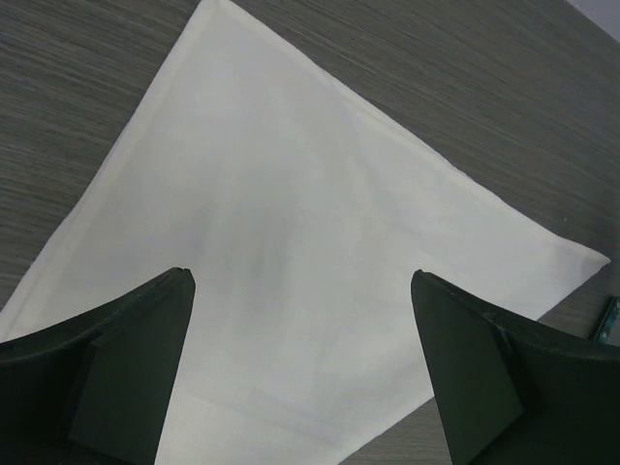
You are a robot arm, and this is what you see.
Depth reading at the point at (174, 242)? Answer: 239 millimeters
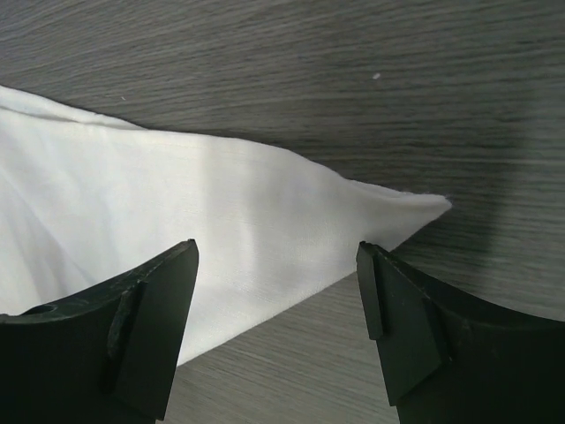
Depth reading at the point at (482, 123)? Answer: 119 millimeters
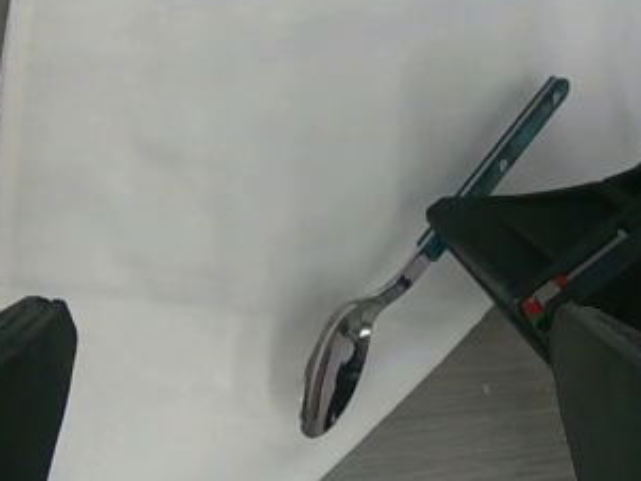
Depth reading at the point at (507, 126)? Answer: 434 millimeters
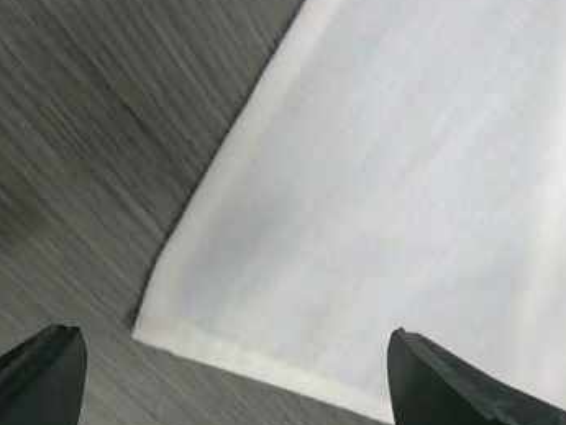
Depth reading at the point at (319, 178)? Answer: 209 millimeters
